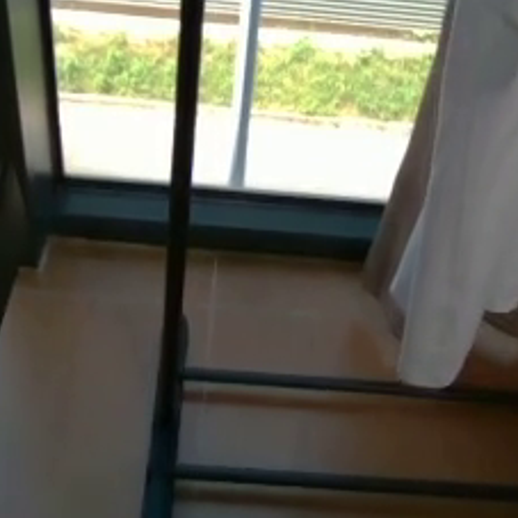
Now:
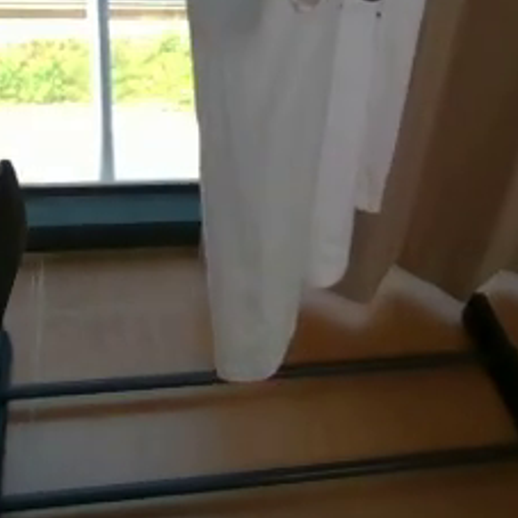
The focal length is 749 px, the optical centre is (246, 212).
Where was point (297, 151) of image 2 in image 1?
[492, 189]
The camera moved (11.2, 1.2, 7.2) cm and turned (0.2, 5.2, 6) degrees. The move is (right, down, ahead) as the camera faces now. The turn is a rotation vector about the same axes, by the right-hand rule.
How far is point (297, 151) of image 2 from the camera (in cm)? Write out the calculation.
In image 1: (492, 189)
Lens distortion: small
With the camera's turn undone = (492, 189) rotated by (-0.2, -5.2, -6) degrees = (415, 171)
Parallax in x = 415 − 297 = 118 px
Pixels from centre = 415 − 246 = 169 px
Depth = (focal length × move right − pixels from centre × move ahead) / parallax = (749 × 11.2 − 169 × 7.2) / 118 = (8388.8 − 1216.8) / 118 = 7172 / 118 = 60.8 cm
